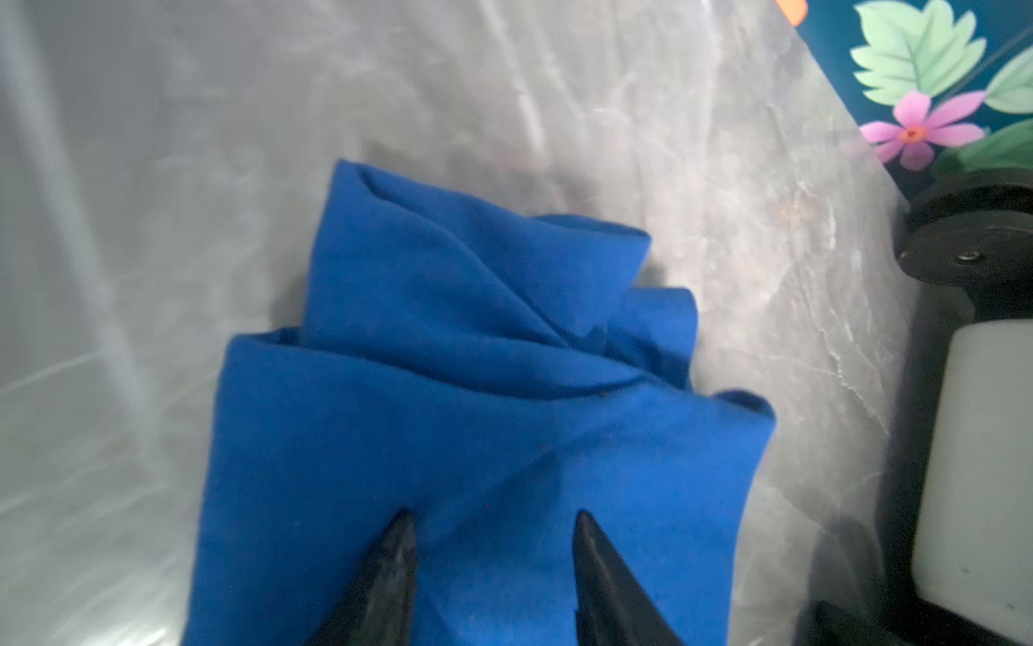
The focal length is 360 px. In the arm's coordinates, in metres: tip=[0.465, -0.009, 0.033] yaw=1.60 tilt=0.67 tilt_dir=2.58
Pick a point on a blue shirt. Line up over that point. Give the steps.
Blue shirt: at (447, 335)
Going straight down, the gripper lands at: (467, 503)
Gap right in the image ~ -0.008 m
Gap up in the image ~ 0.049 m
Image right, in the arm's axes = (cos(yaw), sin(yaw)) = (cos(1.60), sin(1.60)) = (-0.029, 1.000)
Image up, in the arm's axes = (-sin(yaw), cos(yaw)) = (-1.000, -0.029)
Move = gap right * image right + gap up * image up = -0.008 * (-0.029, 1.000) + 0.049 * (-1.000, -0.029) = (-0.049, -0.009) m
New position = tip + move = (0.465, -0.009) + (-0.049, -0.009) = (0.416, -0.018) m
Length of the move = sqrt((-0.049)**2 + (-0.009)**2) = 0.050 m
Lined up before moving (within 0.02 m)? 0.050 >= 0.02, so no
